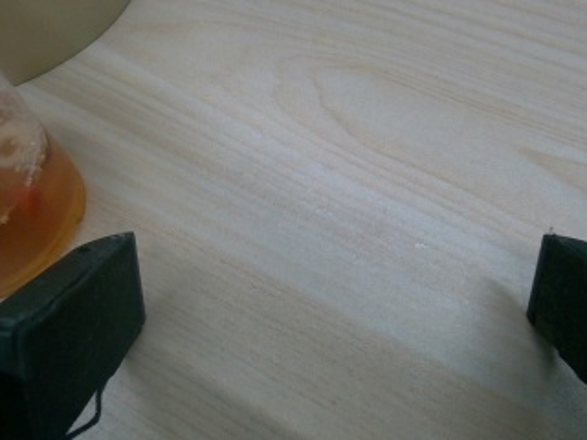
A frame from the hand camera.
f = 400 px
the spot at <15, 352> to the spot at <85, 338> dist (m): 0.014
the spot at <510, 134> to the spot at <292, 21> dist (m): 0.085
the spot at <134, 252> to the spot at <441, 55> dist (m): 0.118
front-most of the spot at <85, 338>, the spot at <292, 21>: spot at <85, 338>
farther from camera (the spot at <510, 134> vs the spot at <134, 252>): spot at <510, 134>
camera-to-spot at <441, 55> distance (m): 0.136
